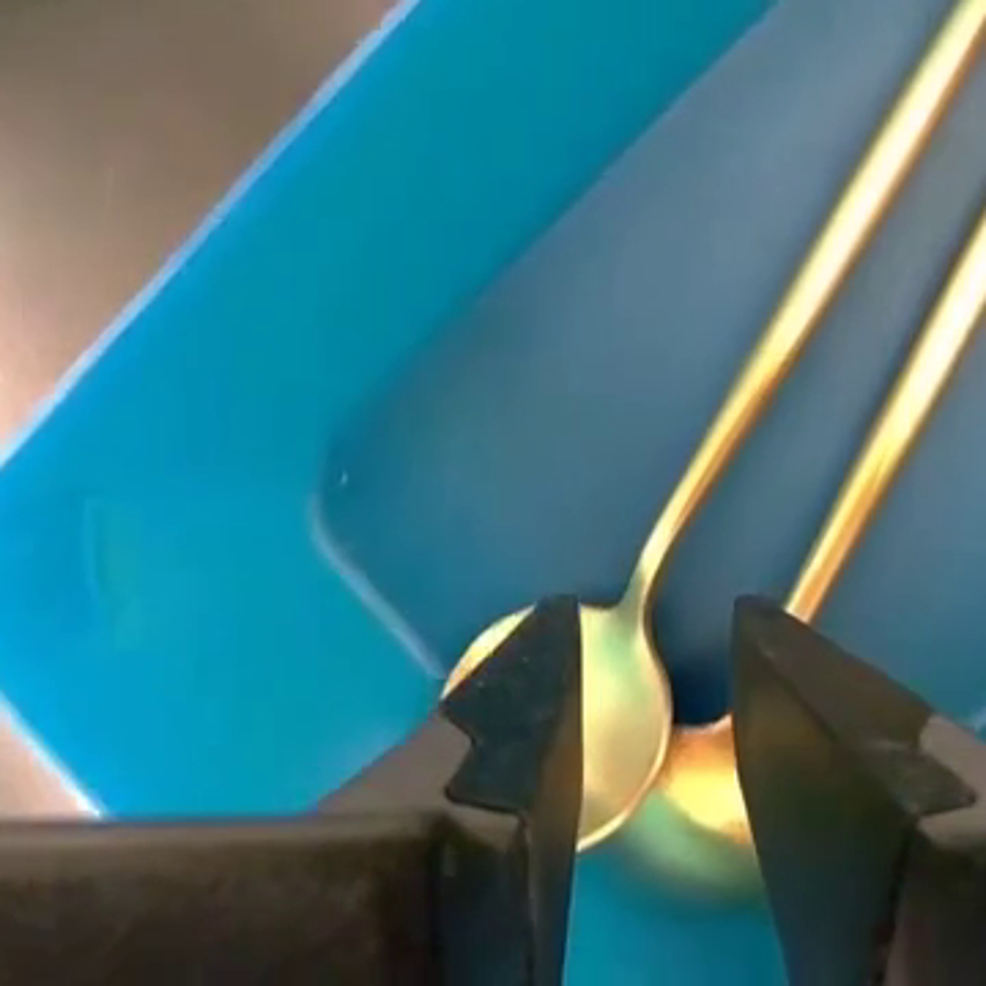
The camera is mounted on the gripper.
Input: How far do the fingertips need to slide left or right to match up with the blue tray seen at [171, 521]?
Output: 2.7 in left
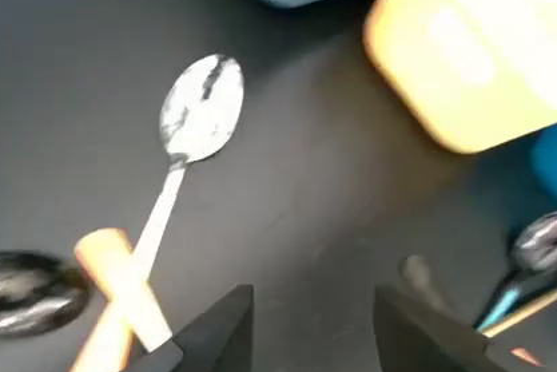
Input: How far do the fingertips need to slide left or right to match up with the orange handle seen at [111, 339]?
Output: 3.1 in left
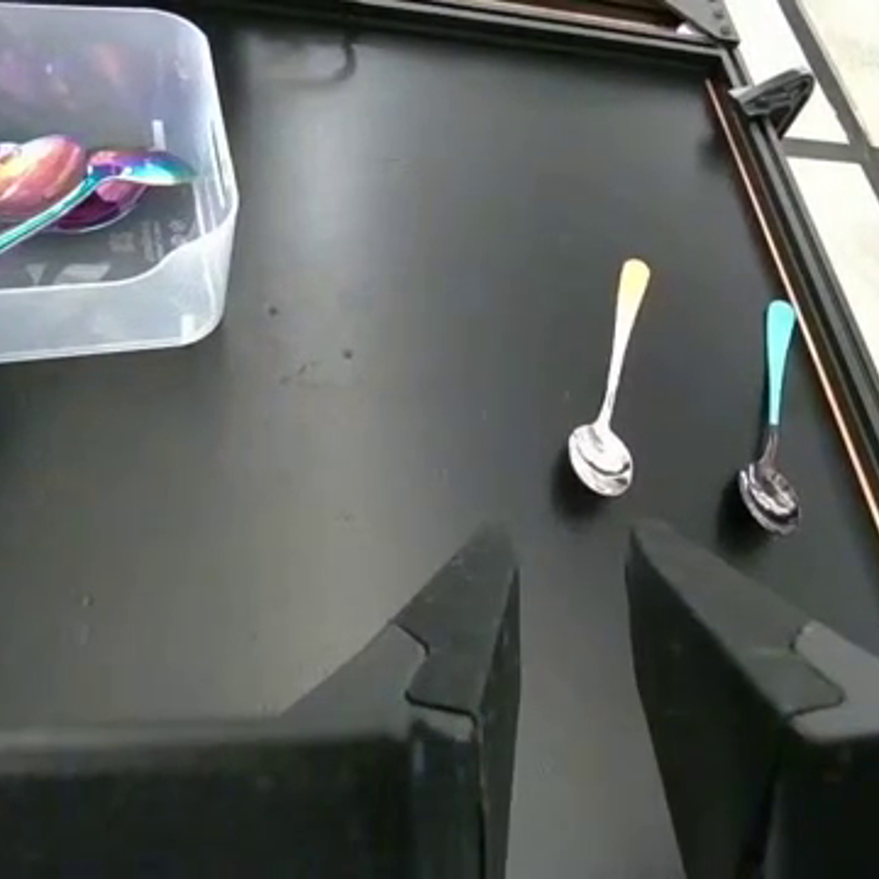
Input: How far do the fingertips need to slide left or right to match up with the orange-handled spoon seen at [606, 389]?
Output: 2.1 in right
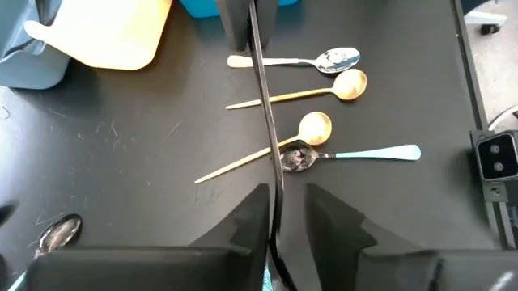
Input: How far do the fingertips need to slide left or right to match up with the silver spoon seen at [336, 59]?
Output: 3.2 in right
